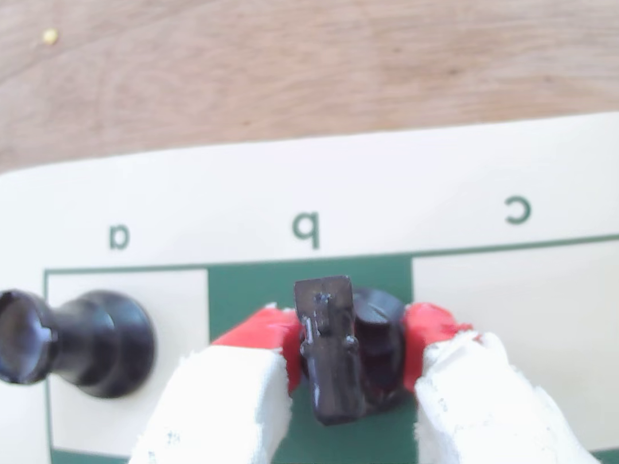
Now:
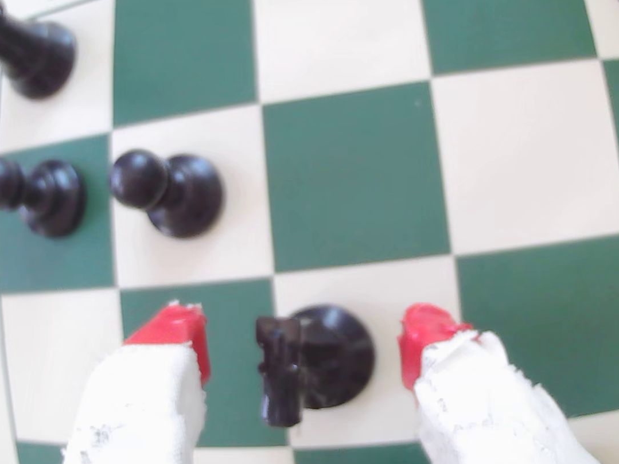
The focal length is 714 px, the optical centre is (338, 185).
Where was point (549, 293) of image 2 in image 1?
out of view
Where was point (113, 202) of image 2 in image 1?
out of view
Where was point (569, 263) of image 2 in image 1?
out of view
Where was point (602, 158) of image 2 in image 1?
out of view
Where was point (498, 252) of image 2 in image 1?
out of view
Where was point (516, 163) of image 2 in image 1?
out of view
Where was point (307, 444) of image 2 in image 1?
out of view
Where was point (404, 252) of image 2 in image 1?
out of view
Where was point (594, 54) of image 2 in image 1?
out of view
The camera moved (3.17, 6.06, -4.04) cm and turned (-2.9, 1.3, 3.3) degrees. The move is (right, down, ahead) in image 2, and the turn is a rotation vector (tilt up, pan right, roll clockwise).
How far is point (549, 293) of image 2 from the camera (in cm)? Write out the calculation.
Same point in image 1: out of view, so can't triangulate
Estimated depth ~ 13.8 cm
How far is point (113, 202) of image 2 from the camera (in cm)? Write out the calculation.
Same point in image 1: out of view, so can't triangulate
Estimated depth ~ 16.0 cm
